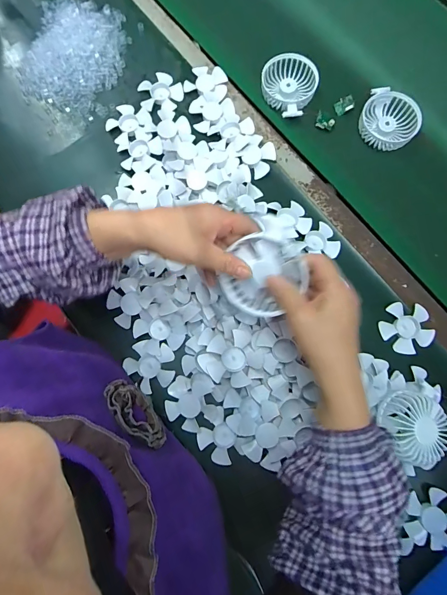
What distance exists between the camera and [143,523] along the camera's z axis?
22.9 centimetres

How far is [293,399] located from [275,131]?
1.378 feet

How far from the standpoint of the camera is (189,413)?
17.57 inches

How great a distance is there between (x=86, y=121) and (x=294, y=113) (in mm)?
338

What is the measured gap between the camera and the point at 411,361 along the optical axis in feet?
1.530

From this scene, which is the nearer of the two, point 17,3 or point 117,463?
point 117,463

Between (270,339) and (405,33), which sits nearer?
(270,339)

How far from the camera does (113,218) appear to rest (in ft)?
1.051

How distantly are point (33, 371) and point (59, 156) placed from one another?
425 millimetres

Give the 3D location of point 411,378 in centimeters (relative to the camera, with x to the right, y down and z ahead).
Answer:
(25.9, 11.2, 46.1)

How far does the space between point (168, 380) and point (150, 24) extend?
1.999 feet

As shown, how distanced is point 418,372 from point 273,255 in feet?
0.934

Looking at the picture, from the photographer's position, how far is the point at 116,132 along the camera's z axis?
54.0cm

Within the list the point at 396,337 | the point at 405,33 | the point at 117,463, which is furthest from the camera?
the point at 405,33

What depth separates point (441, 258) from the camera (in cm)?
51.8

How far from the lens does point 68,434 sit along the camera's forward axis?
0.234 m

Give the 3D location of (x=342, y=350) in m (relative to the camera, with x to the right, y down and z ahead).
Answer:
(0.105, 0.047, 0.297)

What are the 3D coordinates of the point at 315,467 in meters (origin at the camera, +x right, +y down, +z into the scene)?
(0.081, 0.150, 0.296)

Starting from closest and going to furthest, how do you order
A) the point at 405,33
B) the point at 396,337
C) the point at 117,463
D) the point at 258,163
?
the point at 117,463
the point at 396,337
the point at 258,163
the point at 405,33

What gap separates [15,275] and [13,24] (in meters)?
0.554

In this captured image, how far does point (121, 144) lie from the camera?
21.06 inches

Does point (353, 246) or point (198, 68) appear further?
point (198, 68)

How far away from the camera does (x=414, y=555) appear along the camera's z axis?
1.392ft
